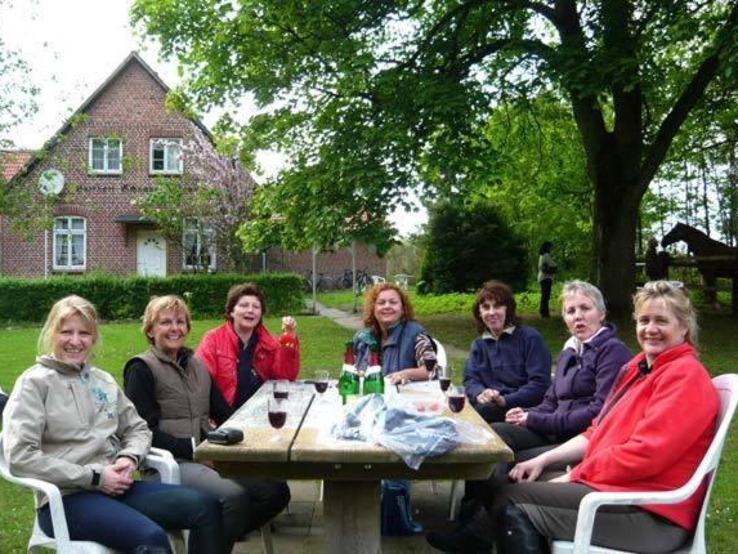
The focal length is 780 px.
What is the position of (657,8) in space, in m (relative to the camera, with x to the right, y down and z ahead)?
(4.71, -4.38, 12.75)

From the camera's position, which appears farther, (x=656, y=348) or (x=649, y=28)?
(x=649, y=28)

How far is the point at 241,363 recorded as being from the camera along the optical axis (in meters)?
5.22

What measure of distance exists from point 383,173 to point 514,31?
5502mm

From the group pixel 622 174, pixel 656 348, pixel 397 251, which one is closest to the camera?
pixel 656 348

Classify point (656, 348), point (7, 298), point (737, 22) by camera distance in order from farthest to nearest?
point (7, 298) → point (737, 22) → point (656, 348)

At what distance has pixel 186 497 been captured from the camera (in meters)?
3.47

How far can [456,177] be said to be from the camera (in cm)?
1176

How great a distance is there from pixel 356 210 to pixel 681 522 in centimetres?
935

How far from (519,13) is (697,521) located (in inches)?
557

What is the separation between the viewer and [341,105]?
13242 millimetres

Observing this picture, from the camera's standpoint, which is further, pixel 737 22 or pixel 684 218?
pixel 684 218

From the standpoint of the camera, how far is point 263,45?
43.0ft

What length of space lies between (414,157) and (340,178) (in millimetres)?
1167

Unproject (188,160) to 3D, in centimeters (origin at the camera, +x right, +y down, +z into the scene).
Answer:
(-642, -415, 2784)

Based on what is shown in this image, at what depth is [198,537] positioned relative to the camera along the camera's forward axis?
136 inches

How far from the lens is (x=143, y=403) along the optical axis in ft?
13.6

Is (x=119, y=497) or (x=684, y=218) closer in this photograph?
(x=119, y=497)

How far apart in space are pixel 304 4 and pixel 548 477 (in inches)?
404

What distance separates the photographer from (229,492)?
3.77m

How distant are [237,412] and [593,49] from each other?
10.5 meters

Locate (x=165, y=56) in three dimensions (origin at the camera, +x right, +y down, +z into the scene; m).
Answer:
(-3.74, -4.06, 14.36)

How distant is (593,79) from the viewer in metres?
11.9
